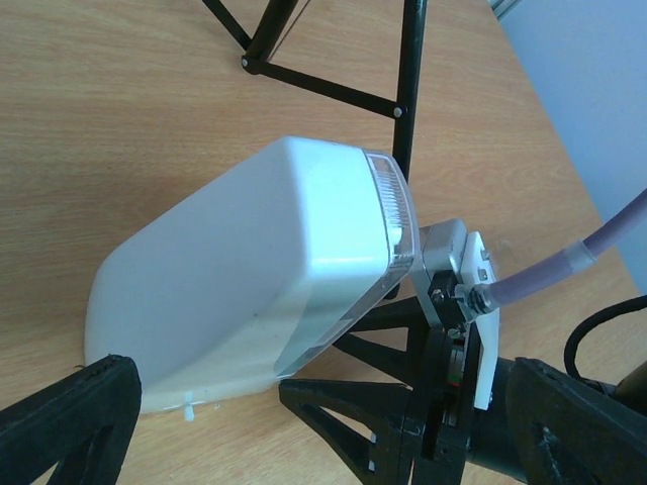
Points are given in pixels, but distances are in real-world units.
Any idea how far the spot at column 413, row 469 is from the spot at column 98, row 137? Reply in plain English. About 0.283 meters, straight-line.
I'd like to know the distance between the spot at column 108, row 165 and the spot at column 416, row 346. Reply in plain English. Somewhere around 0.240 meters.
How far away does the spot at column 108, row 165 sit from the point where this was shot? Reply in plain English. Roughly 0.273 meters.
